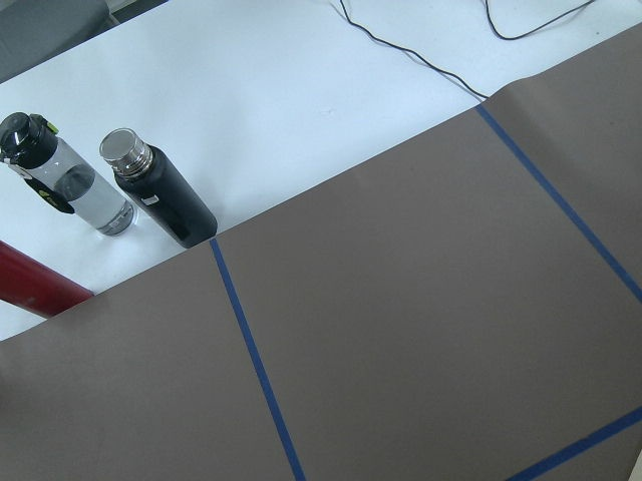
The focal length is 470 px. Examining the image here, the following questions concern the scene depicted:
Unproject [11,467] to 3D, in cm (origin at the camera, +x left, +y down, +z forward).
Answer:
(35.8, 26.0, 53.5)

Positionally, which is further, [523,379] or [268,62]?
[268,62]

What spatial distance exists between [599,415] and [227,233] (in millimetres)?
466

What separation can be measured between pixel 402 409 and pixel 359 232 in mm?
214

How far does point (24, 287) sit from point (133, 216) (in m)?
0.219

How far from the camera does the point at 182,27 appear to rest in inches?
38.83

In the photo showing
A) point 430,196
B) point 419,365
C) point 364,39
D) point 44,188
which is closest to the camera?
point 419,365

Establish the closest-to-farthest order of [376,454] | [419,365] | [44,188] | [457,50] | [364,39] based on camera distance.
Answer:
[376,454] → [419,365] → [44,188] → [457,50] → [364,39]

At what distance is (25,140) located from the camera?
59.6cm

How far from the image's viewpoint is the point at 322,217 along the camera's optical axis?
1.982 ft

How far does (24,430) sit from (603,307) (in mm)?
673

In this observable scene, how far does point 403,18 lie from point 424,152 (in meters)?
0.403

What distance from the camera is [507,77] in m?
0.777

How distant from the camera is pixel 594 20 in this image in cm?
79.6

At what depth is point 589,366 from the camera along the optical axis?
47.1 centimetres

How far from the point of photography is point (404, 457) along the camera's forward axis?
466 mm

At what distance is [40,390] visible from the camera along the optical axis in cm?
57.1

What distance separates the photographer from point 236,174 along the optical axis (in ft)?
2.592

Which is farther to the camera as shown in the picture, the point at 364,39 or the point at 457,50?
the point at 364,39

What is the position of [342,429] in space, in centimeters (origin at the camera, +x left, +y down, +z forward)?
(-2.2, 19.5, 48.8)

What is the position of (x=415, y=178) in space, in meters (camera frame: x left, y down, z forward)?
(-0.122, -0.083, 0.604)

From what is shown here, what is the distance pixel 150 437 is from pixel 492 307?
1.332 feet

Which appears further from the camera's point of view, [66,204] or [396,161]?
[66,204]
